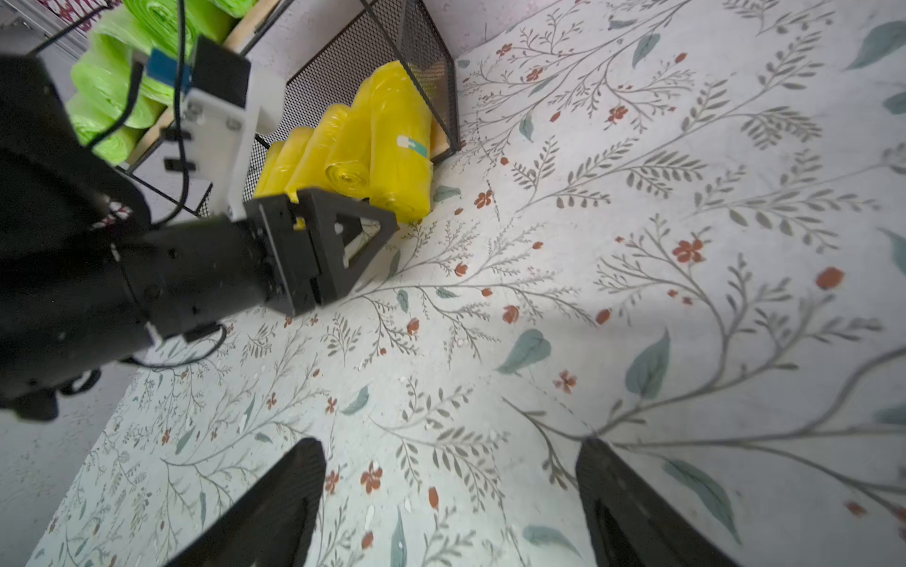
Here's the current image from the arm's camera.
Operator: For alignment with the yellow trash-bag roll at (x=401, y=115), how should the TCP move across and up or down in its own frame (metres)? Leave out the unit. Count right and up as positive.
Robot: [-0.044, +0.083]
Operator: Would a 0.1 meters advance of the TCP along its approach vector fall short of the yellow trash-bag roll at (x=401, y=115)? True or false?
Robot: true
